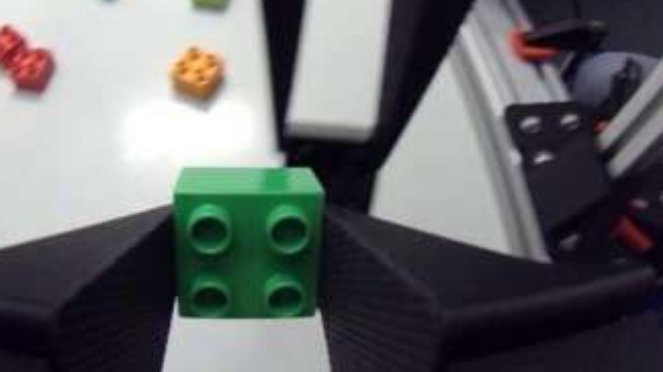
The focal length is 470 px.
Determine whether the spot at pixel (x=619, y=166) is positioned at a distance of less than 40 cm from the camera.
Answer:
Yes
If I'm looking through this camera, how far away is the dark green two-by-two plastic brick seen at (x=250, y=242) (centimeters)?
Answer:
Approximately 9.4 cm
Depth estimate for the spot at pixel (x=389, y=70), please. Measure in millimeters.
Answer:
Approximately 151 mm
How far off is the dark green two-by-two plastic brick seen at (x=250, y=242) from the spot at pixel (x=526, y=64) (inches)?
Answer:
Approximately 13.1 in
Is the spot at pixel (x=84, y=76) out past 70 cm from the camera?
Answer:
No
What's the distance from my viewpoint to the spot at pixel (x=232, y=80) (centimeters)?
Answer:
Approximately 35.1 cm
